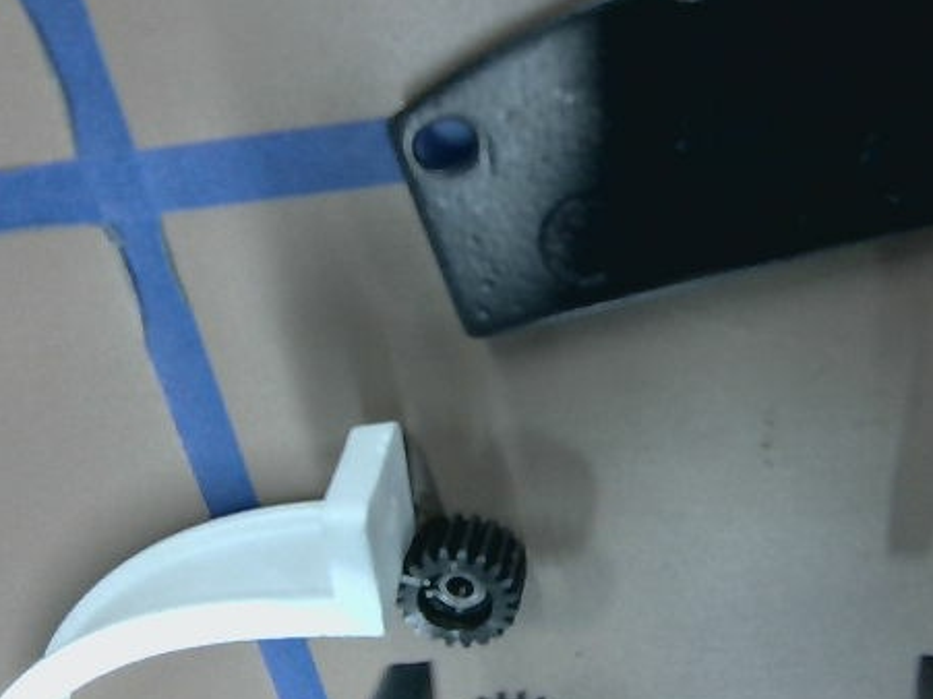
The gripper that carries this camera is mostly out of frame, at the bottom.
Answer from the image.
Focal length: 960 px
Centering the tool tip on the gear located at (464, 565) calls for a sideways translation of 3.4 centimetres left.
